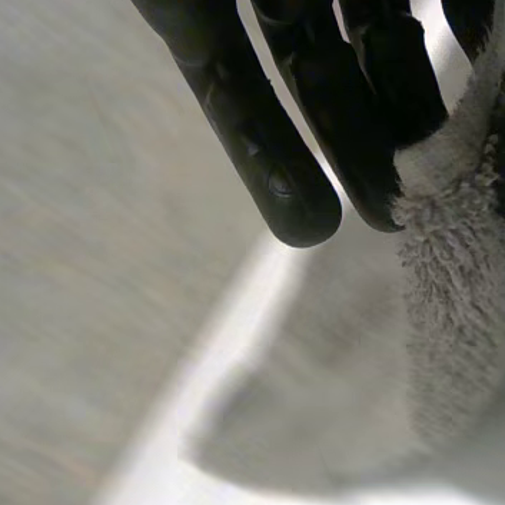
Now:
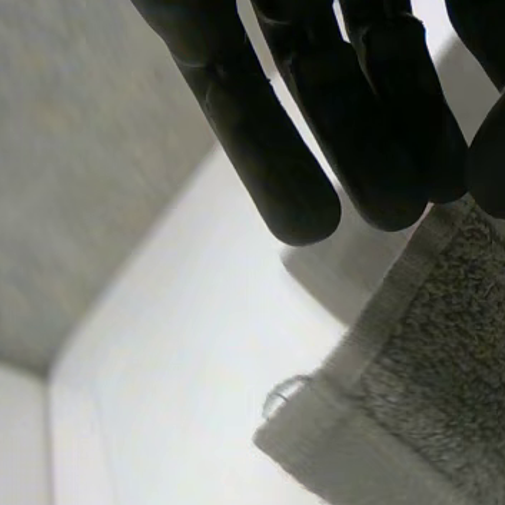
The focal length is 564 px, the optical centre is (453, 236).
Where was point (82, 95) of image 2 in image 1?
[95, 240]
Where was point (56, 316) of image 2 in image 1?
[72, 492]
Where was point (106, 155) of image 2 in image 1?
[123, 301]
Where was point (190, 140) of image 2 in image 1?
[212, 274]
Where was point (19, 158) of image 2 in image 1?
[29, 316]
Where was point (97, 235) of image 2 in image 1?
[116, 390]
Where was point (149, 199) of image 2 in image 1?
[171, 343]
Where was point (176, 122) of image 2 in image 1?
[196, 256]
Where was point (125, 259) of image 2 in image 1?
[147, 414]
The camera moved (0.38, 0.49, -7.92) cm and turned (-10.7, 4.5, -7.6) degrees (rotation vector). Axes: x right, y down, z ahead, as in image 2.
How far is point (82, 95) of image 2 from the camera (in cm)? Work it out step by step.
Match in image 1: (95, 240)
Lens distortion: small
With the camera's turn undone = (95, 240) rotated by (10.7, -4.5, 7.6) degrees = (29, 76)
Disparity in x = 29 - 82 = -53 px
Pixels from centre = 29 - 453 = -424 px
Depth = (focal length · move right - pixels from centre · move ahead) / disparity = (564 · 0.38 - (-424) · (-7.92)) / (-53) = (214.32 - 3358.08) / (-53) = -3143.76 / (-53) = 59.3 cm
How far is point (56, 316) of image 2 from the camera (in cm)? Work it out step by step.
Match in image 1: (72, 492)
Lens distortion: too large to triangulate
Estimated depth ≈ 64.1 cm
